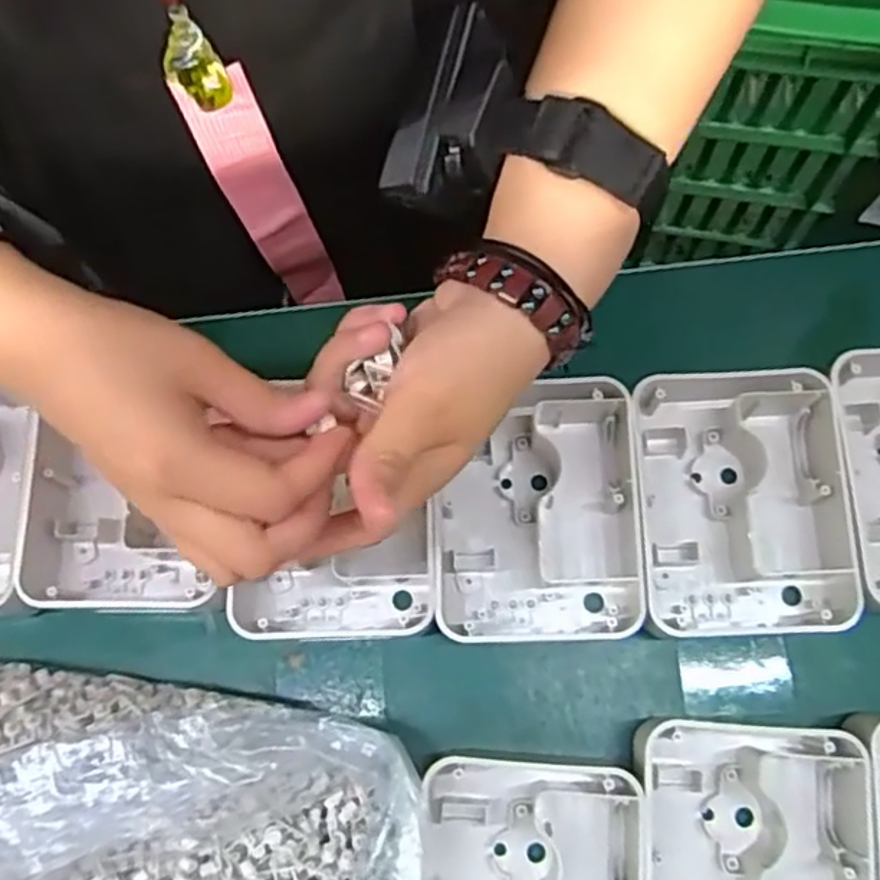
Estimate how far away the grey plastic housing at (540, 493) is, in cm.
41.0
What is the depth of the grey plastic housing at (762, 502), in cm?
40.6
